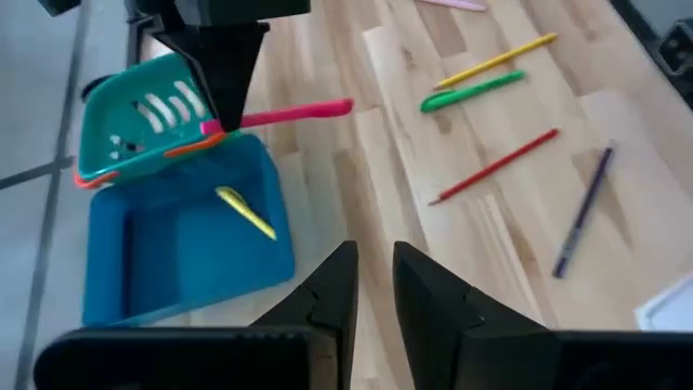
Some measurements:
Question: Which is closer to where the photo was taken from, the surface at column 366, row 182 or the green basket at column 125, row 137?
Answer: The surface at column 366, row 182

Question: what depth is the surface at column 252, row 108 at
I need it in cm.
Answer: 54.8 cm

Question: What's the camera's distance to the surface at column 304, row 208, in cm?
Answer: 46.3 cm

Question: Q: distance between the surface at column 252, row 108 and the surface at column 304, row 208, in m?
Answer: 0.198 m

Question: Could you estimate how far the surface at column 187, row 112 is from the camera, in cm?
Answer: 56.9 cm

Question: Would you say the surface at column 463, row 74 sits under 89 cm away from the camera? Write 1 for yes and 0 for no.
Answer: 1

